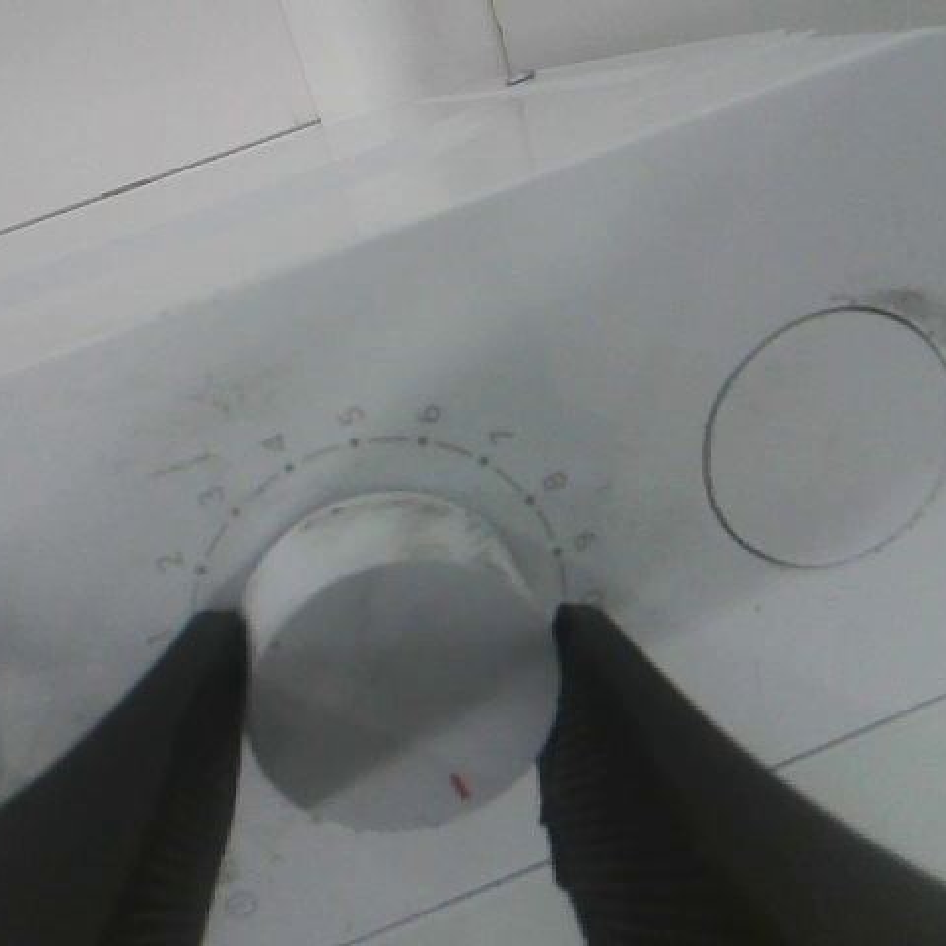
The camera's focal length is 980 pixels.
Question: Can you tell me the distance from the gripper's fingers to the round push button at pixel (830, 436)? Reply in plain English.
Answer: Measured at the fingertips, my distance to the round push button at pixel (830, 436) is 67 millimeters.

